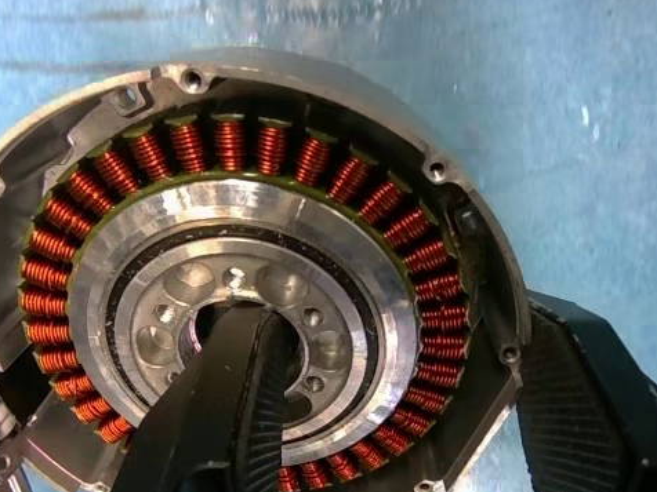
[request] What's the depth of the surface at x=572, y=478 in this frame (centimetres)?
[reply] Looks like 7.1cm.
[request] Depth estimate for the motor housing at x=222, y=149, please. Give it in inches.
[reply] The motor housing at x=222, y=149 sits about 3.2in away.
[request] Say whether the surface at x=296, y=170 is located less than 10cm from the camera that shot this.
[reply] Yes.
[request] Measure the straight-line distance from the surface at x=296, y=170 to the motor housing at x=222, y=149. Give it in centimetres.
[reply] Somewhere around 1.1cm.
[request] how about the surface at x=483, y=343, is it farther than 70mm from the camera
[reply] Yes.
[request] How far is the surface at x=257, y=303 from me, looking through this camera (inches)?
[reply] Looks like 3.6in.
